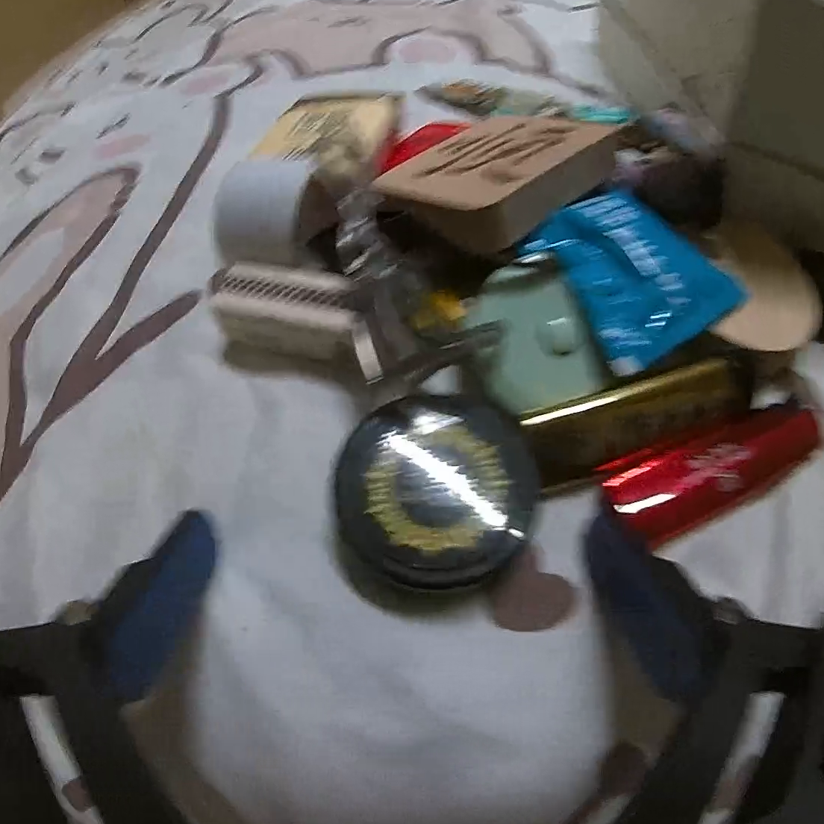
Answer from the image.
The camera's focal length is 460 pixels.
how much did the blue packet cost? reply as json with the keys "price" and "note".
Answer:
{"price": null, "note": "can't tell the price from the photo"}
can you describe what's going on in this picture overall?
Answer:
a bunch of small items is piled up on a pale cloth printed with cartoon animals, including a round black container, a shiny red item and a blue packet. two dark gripper fingers reach in from the bottom corners. the picture is a bit blurry.
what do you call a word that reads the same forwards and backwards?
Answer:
it's called a palindrome.
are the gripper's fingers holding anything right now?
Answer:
no, they're empty
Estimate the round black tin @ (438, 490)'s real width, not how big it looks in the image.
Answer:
Around 46 mm
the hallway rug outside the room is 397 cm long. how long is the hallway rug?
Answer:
the hallway rug is 397 cm long.
